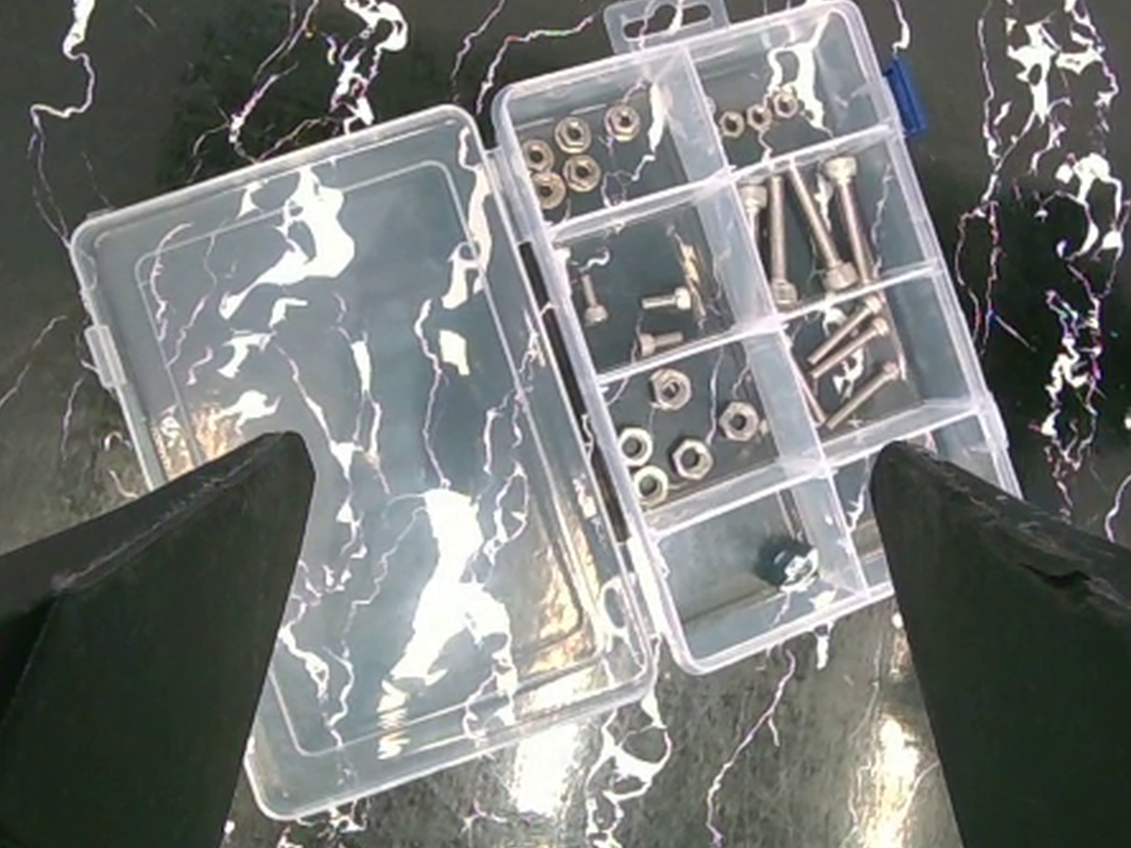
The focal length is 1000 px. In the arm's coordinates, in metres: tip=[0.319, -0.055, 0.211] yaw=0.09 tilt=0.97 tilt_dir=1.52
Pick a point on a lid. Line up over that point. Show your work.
Lid: pixel (332, 291)
Where the gripper would land: (476, 444)
Offset right in the picture ~ -0.050 m
Offset up in the picture ~ 0.052 m
Picture right, in the arm's axes = (cos(yaw), sin(yaw)) = (cos(0.09), sin(0.09)) = (0.996, 0.090)
Picture up, in the arm's axes = (-sin(yaw), cos(yaw)) = (-0.090, 0.996)
Move = offset right * picture right + offset up * picture up = -0.050 * (0.996, 0.090) + 0.052 * (-0.090, 0.996) = (-0.054, 0.047) m
New position = tip + move = (0.319, -0.055) + (-0.054, 0.047) = (0.265, -0.008) m
Length of the move = sqrt((-0.054)**2 + 0.047**2) = 0.072 m
Lined up before the move (within 0.02 m)? 0.072 >= 0.02, so no
